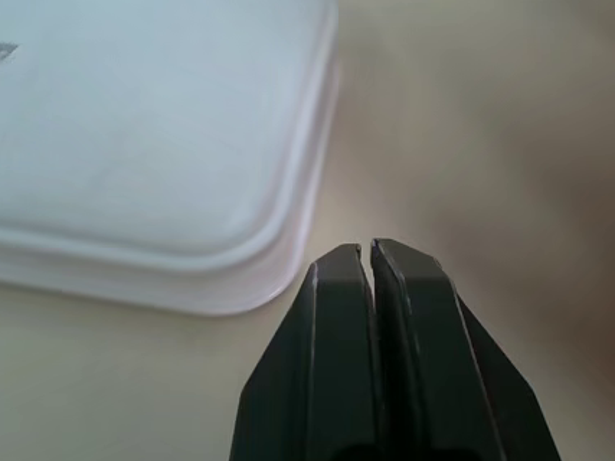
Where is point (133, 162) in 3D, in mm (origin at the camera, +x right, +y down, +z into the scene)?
(-37, -14, 121)

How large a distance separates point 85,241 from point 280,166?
0.04 m

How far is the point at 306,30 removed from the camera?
0.474 ft

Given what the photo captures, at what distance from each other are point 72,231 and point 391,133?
0.295ft

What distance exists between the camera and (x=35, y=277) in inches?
5.12

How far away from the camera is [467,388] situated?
0.06m

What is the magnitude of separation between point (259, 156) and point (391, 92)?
64 millimetres

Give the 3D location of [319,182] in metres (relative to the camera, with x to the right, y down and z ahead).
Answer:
(0.003, -0.013, 0.151)

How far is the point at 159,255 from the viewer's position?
4.54 inches

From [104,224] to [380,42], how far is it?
11.2 cm

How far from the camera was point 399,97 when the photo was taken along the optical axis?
6.70 inches

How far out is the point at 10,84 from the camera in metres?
0.13

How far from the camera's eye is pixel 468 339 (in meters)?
0.07

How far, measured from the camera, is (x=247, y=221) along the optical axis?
11.9 centimetres

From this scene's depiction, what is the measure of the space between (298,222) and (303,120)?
0.03 meters

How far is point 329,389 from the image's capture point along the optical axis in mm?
60

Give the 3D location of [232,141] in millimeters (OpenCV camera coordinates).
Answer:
(-16, -19, 124)
